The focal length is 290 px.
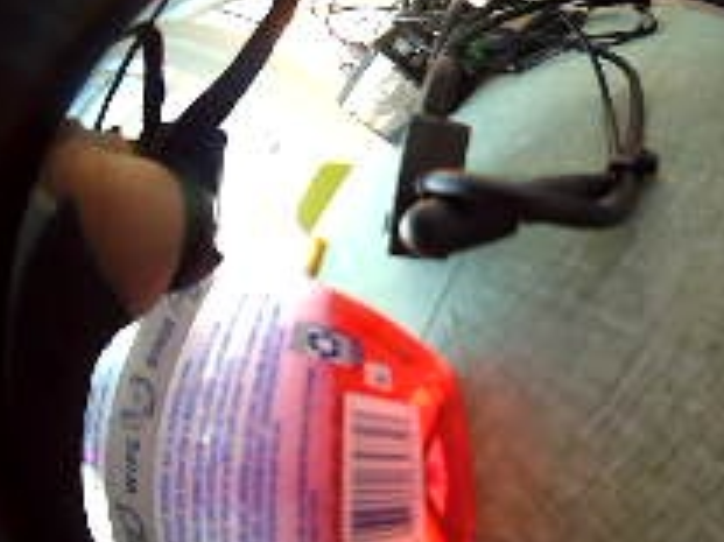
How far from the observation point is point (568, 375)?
59mm

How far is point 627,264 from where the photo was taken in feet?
0.176

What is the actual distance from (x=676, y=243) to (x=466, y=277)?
7.9 centimetres

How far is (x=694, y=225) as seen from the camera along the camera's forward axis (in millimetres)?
37

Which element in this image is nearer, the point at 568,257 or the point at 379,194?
the point at 568,257

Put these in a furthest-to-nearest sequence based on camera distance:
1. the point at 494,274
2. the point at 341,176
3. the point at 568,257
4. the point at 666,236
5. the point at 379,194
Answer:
the point at 341,176 → the point at 379,194 → the point at 494,274 → the point at 568,257 → the point at 666,236

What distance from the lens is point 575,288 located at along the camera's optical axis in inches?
2.63

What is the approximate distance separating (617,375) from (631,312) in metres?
0.017

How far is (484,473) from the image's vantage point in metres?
0.067

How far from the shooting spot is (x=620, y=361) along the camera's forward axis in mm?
47

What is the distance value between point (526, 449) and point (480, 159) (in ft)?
0.430

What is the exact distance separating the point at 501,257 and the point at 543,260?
0.061 feet

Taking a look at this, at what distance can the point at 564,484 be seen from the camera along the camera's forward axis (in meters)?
0.044

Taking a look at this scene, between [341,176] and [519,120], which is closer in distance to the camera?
[519,120]

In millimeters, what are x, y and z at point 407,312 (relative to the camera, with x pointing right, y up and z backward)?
(22, -21, -140)

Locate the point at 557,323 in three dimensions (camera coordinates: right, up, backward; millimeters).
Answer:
(56, -14, -69)

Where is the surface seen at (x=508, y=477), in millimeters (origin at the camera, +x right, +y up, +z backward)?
(39, -59, -59)

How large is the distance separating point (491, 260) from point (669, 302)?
0.217 ft

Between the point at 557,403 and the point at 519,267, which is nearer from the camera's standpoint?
the point at 557,403

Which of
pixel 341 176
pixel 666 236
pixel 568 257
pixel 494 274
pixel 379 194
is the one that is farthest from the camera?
pixel 341 176

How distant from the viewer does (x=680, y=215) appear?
42 millimetres

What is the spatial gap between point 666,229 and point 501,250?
59mm

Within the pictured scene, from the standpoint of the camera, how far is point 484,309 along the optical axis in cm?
9.7
